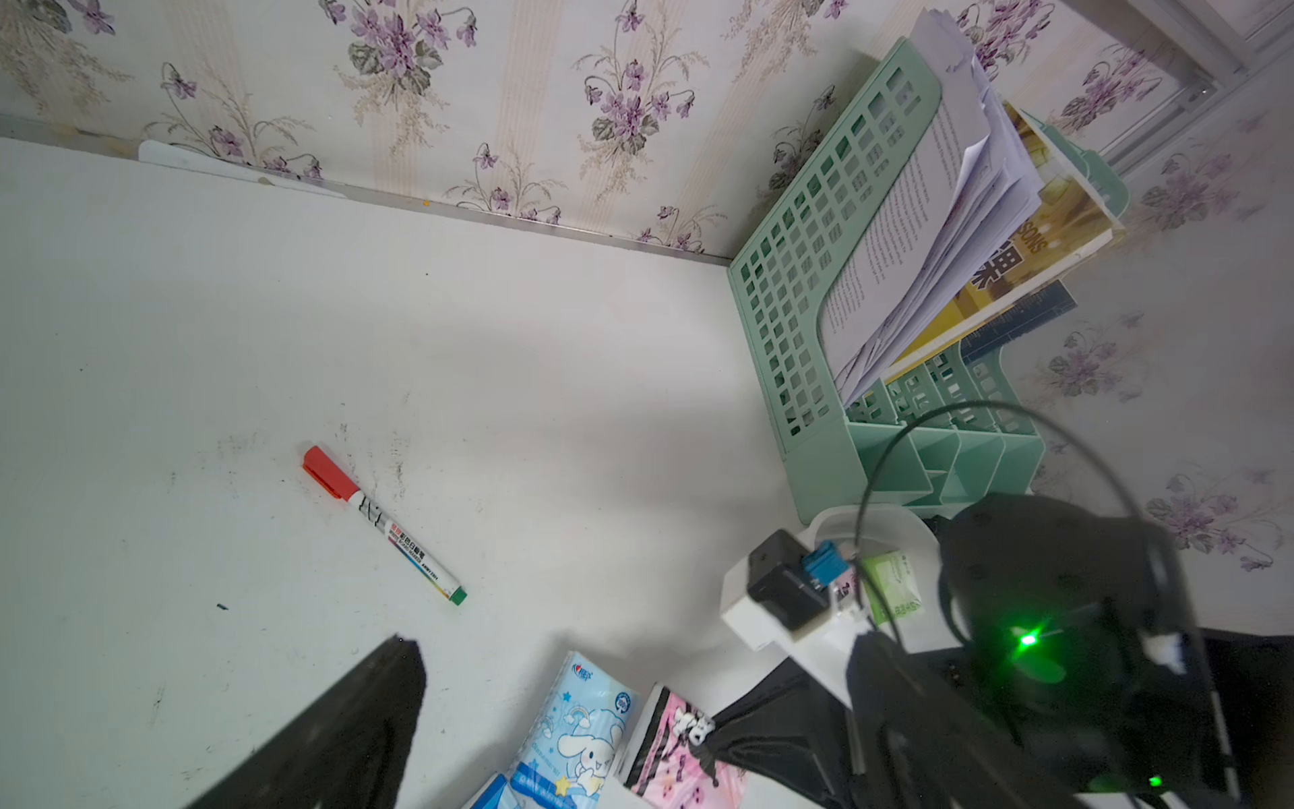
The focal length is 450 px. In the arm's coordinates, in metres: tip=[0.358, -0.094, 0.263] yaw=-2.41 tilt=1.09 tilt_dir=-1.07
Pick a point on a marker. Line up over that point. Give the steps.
Marker: pixel (321, 467)
Spot straight below the gripper: (484, 695)
Offset right in the image ≈ -0.131 m
Offset up in the image ≈ 0.123 m
Image right, in the arm's axes = (cos(yaw), sin(yaw)) = (cos(-2.41), sin(-2.41)) = (-0.744, -0.668)
Image up, in the arm's axes = (-sin(yaw), cos(yaw)) = (0.668, -0.744)
Move = offset right · image right + offset up · image up = -0.131 · (-0.744, -0.668) + 0.123 · (0.668, -0.744) = (0.180, -0.004) m
New position = tip + move = (0.358, -0.094) + (0.180, -0.004) = (0.538, -0.098) m
Length of the move = √(0.180² + (-0.004)²) = 0.180 m
Lined up before the move (within 0.02 m)? 0.180 ≥ 0.02, so no
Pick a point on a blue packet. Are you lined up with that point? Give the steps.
Blue packet: pixel (573, 745)
Spot straight below the gripper: (484, 695)
Offset right in the image ≈ 0.052 m
Offset up in the image ≈ -0.026 m
Image right, in the arm's axes = (cos(yaw), sin(yaw)) = (cos(-2.41), sin(-2.41)) = (-0.744, -0.668)
Image up, in the arm's axes = (-sin(yaw), cos(yaw)) = (0.668, -0.744)
Move = offset right · image right + offset up · image up = 0.052 · (-0.744, -0.668) + (-0.026) · (0.668, -0.744) = (-0.056, -0.015) m
New position = tip + move = (0.358, -0.094) + (-0.056, -0.015) = (0.302, -0.109) m
Length of the move = √((-0.056)² + (-0.015)²) = 0.058 m
Lined up (within 0.02 m)? 0.058 ≥ 0.02, so no
